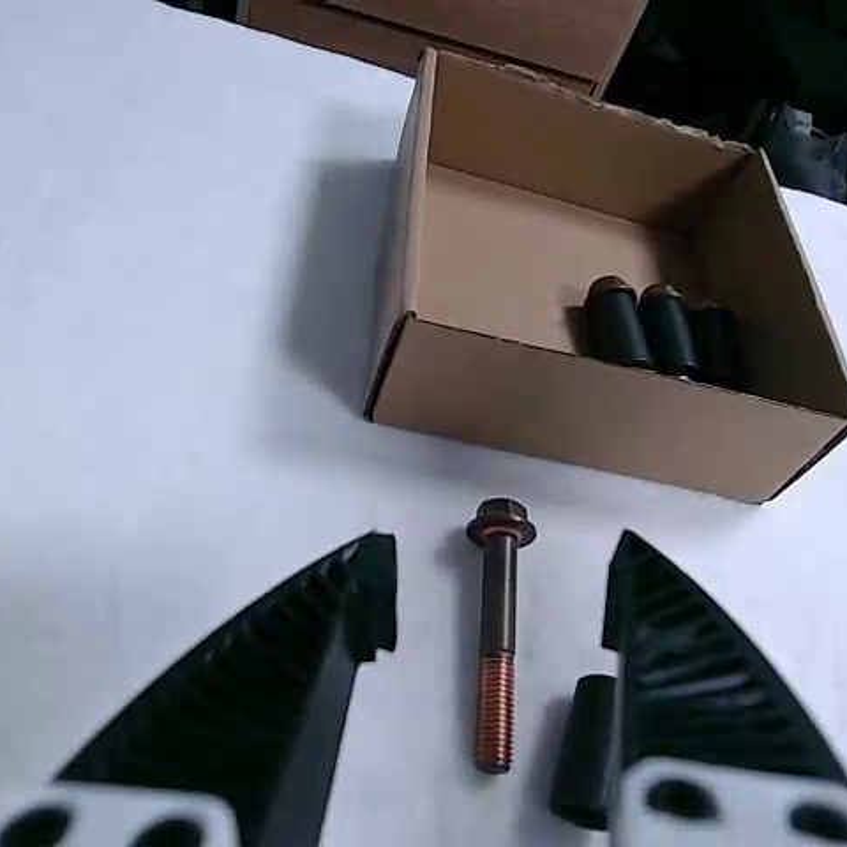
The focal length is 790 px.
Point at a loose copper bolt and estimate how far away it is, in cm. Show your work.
Position in the image: (496, 644)
Opposite edges: (501, 498), (501, 773)
Span in the image = 773 - 498 = 275 px
Actual span ≈ 7.6 cm
Distance = focal length * actual span / span in the image = 790 * 7.6 / 275 = 21.8 cm
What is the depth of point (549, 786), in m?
0.209
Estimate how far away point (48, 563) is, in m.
0.208
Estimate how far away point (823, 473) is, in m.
0.312
